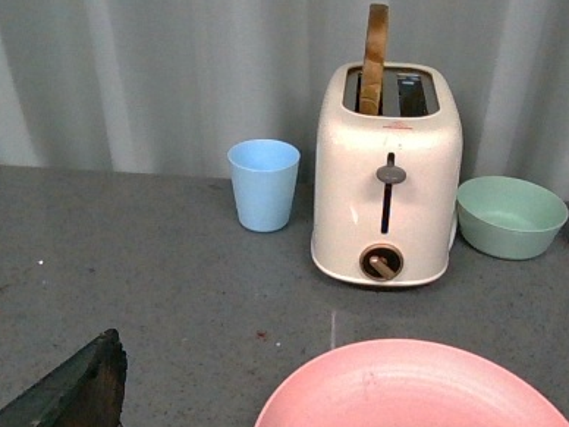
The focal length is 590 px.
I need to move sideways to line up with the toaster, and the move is 5.4 cm right.
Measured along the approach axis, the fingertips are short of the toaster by 37.4 cm.
